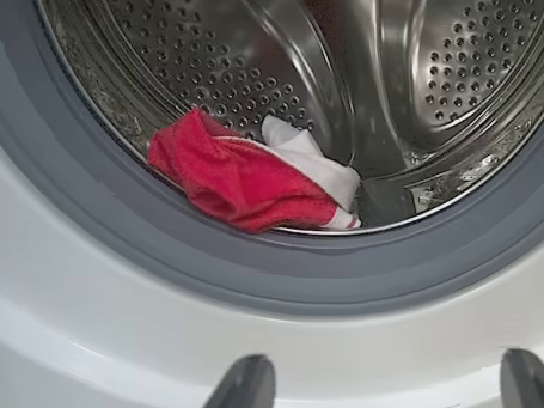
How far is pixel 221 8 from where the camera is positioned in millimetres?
582

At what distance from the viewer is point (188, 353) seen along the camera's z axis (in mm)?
352

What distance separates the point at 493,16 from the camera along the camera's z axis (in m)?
0.502

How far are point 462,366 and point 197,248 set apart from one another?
0.570 feet

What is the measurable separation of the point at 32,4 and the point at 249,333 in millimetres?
195

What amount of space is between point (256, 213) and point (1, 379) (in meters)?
0.167

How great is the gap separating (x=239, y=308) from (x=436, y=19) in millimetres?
336

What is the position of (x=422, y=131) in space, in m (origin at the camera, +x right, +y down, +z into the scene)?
(0.149, -0.073, 0.572)

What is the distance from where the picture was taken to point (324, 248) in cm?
34.9

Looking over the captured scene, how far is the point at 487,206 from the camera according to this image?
0.317 metres

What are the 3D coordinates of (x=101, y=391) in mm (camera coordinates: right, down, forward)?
(-95, 107, 346)

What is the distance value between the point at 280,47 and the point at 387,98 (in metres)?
0.114

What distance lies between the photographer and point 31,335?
33.8 cm

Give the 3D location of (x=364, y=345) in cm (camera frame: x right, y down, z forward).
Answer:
(5.5, 8.5, 34.3)

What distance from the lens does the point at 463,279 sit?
0.313 m

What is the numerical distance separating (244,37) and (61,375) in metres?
0.366

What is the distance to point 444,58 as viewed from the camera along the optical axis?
53.6cm

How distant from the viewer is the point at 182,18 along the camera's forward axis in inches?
22.92
